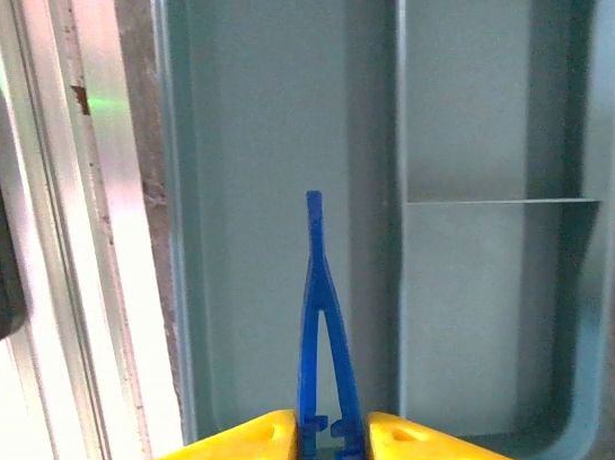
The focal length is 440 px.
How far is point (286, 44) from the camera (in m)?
0.162
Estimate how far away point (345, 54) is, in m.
0.165
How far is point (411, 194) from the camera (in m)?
0.177
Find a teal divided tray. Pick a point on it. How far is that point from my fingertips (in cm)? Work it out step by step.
Where the fingertips would meet: at (337, 432), depth ≈ 9.3 cm
Teal divided tray: at (451, 124), depth ≈ 17.3 cm
Forward = object depth − fingertip depth = 17.3 − 9.3 = 8.0 cm
Right of the fingertips ≈ 4.6 cm
Down from the fingertips ≈ -9.1 cm
Straight-line distance = √(forward² + right² + down²) = √(8.0² + 4.6² + (-9.1)²) = 13.0 cm
